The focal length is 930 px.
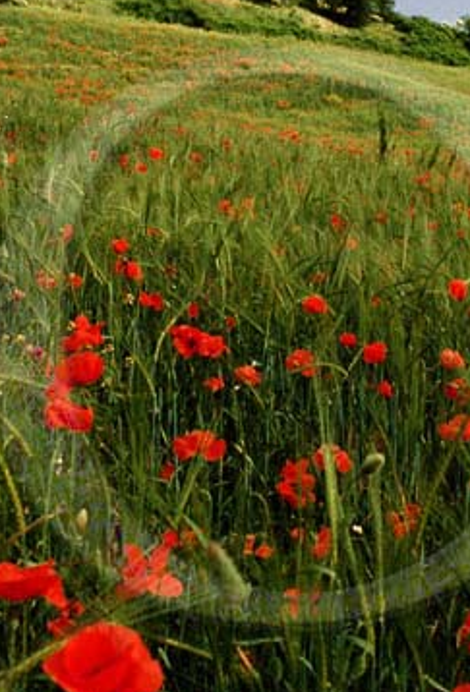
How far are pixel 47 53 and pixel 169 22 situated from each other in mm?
1488

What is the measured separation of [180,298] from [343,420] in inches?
30.0

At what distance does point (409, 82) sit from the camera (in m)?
4.33

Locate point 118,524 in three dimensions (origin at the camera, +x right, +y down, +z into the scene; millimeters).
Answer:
(-197, 303, 1600)

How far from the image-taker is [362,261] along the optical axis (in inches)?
108

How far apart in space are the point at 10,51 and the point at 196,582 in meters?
8.55

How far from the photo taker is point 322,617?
1274mm

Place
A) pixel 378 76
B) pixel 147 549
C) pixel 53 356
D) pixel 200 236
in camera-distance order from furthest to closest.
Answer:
pixel 378 76, pixel 200 236, pixel 53 356, pixel 147 549

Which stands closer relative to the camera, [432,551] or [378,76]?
[432,551]

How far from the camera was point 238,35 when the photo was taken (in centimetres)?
656

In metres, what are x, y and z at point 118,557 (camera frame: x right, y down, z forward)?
(-0.18, 0.33, 1.46)

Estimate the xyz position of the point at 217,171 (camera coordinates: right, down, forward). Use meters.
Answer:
(-0.08, -0.82, 4.30)

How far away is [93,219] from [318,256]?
0.77 m

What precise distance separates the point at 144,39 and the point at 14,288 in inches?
239

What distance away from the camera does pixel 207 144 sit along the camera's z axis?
5.12 metres

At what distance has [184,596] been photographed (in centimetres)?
137

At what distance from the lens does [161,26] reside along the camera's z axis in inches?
330

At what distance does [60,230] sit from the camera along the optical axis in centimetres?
297

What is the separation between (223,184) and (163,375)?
1805 mm

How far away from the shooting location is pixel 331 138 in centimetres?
621

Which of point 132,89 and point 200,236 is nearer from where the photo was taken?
point 200,236

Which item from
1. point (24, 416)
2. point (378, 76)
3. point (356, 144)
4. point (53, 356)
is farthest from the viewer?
point (356, 144)
